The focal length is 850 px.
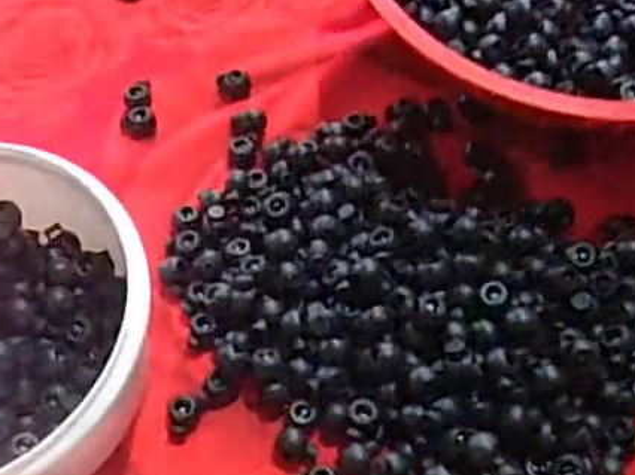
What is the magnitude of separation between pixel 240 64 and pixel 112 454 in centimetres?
23.5

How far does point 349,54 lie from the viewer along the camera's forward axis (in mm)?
489

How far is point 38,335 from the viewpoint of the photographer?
0.379m

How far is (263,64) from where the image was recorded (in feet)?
1.627

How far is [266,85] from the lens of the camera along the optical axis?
1.604ft

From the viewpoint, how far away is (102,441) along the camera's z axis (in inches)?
15.07

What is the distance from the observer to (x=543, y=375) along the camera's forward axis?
367 mm

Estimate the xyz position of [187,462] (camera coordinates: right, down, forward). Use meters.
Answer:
(-0.059, 0.102, 0.379)

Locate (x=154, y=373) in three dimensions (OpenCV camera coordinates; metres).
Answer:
(-0.078, 0.065, 0.398)

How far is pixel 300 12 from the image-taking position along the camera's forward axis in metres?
0.516

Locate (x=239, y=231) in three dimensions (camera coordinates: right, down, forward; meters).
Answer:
(-0.040, -0.002, 0.429)

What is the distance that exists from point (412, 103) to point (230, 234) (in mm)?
125

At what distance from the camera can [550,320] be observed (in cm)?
37.5

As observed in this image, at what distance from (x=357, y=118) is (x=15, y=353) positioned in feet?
0.704

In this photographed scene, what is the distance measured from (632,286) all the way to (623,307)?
0.013 metres

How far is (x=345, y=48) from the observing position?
1.613ft

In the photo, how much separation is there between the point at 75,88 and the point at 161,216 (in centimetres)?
10.5

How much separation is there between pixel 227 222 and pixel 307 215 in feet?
0.136
